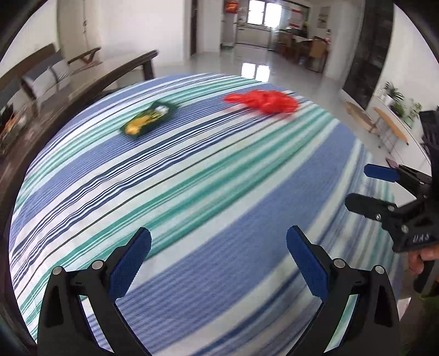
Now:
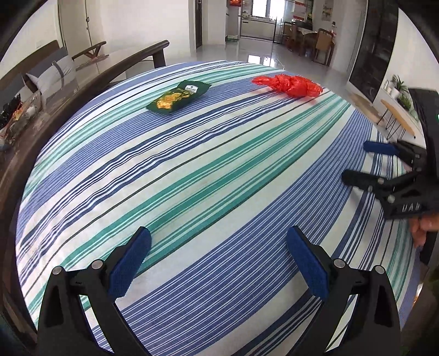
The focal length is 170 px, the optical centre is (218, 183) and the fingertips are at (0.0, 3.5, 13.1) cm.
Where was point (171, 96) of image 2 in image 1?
[140, 120]
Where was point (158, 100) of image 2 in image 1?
[128, 124]
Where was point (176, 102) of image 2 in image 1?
[145, 125]
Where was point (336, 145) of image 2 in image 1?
[312, 160]
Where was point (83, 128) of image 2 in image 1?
[65, 147]
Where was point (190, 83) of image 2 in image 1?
[162, 103]
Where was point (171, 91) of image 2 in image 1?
[142, 113]
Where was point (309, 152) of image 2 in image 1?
[278, 172]
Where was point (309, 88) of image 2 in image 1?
[285, 103]
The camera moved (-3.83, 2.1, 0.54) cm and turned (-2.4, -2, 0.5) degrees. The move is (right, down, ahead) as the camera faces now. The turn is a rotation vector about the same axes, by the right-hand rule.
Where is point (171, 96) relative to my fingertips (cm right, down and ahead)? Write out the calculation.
Match in image 1: (140, 120)
Lens distortion: too large to triangulate
Depth by eye ≈ 19.9 cm
Right of the camera ≈ -6.4 cm
Down from the camera ≈ -11.7 cm
Offset = (right, down, depth) − fingertips = (-6.4, -11.7, 19.9) − (0.0, 3.5, 13.1) = (-6.4, -15.2, 6.8) cm
If I closed now, would that point be between the fingertips? no
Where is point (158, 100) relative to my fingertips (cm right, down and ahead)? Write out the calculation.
Match in image 1: (128, 124)
Lens distortion: too large to triangulate
Depth by eye ≈ 19.4 cm
Right of the camera ≈ -8.0 cm
Down from the camera ≈ -11.0 cm
Offset = (right, down, depth) − fingertips = (-8.0, -11.0, 19.4) − (0.0, 3.5, 13.1) = (-8.0, -14.5, 6.3) cm
If I closed now, would that point be between the fingertips? no
